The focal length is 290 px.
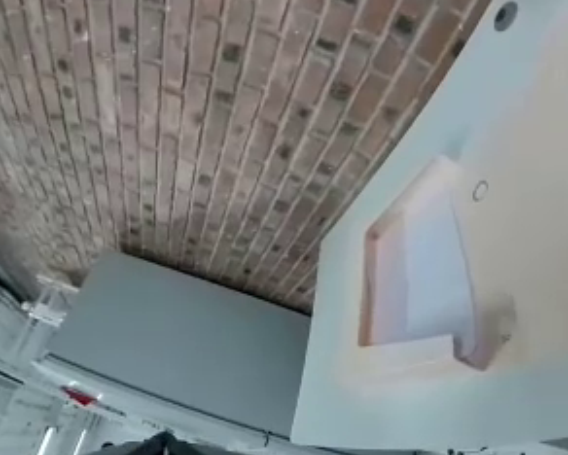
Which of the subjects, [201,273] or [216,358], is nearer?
[216,358]

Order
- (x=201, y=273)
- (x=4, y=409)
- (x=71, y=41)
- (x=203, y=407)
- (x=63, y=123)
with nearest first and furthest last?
(x=71, y=41) → (x=63, y=123) → (x=203, y=407) → (x=201, y=273) → (x=4, y=409)

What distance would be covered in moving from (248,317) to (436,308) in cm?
77.2

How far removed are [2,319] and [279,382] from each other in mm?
2192

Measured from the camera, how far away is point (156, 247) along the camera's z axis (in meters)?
1.083

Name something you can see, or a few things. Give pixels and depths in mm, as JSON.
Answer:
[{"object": "paper", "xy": [434, 263], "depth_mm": 447}]

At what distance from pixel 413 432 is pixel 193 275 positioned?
102.4 centimetres

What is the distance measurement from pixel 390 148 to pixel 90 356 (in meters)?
1.012

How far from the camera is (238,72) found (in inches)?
24.57

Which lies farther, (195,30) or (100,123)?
(100,123)

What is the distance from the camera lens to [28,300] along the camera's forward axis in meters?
1.805

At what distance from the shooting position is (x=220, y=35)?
0.569 metres

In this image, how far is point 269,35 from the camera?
57.1 centimetres

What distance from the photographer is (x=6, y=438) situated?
1.828 m

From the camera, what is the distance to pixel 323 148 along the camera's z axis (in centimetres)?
74.2

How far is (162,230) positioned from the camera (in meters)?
1.007

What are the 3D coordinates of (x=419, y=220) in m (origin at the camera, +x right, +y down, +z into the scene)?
(0.228, -0.017, 0.526)

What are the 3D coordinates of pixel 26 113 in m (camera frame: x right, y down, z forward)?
(-0.708, -0.396, 0.661)
